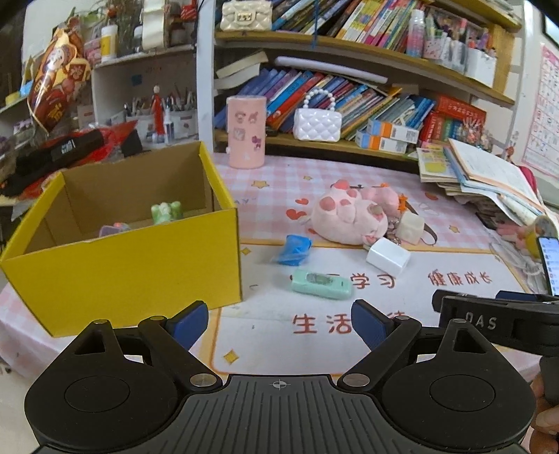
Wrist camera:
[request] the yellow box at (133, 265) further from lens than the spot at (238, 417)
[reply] Yes
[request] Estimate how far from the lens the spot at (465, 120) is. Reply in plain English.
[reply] Roughly 61.5 centimeters from the viewpoint.
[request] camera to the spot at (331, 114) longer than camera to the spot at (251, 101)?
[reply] Yes
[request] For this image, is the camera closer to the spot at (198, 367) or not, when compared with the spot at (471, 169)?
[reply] Yes
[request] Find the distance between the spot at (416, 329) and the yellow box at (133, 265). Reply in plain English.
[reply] ~21.0 centimeters
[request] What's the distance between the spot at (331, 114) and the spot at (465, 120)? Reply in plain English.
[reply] Straight line: 45.8 centimeters.
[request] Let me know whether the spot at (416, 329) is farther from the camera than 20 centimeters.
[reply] No
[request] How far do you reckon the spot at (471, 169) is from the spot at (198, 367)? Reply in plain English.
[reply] Close to 65.6 centimeters.
